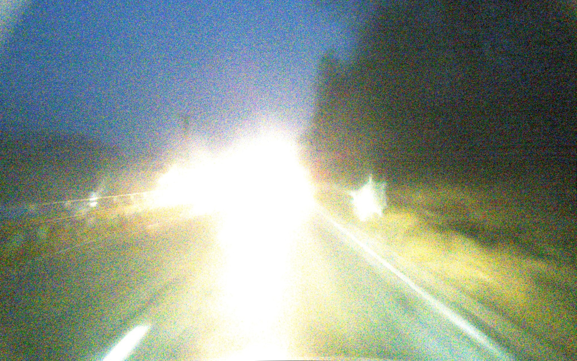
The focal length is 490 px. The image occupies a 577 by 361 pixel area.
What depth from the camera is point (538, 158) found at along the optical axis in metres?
14.0

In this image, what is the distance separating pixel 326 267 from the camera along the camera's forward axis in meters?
8.19

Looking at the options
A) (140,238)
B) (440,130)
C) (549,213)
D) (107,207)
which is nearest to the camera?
(549,213)

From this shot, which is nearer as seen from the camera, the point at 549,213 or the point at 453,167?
the point at 549,213

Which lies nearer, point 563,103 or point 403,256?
point 403,256

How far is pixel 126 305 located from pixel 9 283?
2.89 metres

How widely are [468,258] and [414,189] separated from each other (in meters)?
19.9

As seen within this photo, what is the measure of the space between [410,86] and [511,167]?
37.0ft

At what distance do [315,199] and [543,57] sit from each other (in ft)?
47.8

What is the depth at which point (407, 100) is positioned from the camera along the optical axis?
26.9 meters

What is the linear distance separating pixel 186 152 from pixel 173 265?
115 feet

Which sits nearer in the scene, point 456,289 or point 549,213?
point 456,289

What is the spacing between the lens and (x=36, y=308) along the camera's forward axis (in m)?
5.89

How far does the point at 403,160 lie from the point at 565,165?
15.5 meters

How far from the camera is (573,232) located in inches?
342

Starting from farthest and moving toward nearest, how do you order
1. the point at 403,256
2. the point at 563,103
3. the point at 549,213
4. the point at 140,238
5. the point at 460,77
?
the point at 460,77
the point at 563,103
the point at 140,238
the point at 549,213
the point at 403,256

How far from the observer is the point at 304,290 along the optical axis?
22.1 feet

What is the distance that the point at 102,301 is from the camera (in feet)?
19.9

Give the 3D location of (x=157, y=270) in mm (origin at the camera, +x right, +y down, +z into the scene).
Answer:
(-2266, 1472, 8077)

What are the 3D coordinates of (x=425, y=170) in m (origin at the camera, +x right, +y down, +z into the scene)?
(6.73, -0.36, 24.58)

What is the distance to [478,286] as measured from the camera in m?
6.14

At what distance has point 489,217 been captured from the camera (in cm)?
1307

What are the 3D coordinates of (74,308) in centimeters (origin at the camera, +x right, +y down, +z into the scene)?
(-267, 151, 590)
